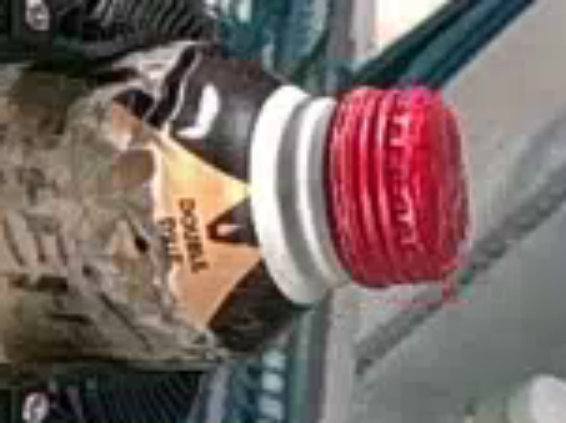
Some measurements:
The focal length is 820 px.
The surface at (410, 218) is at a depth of 14.4cm.
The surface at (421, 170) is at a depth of 14.3cm.
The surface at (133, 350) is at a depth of 16.4cm.
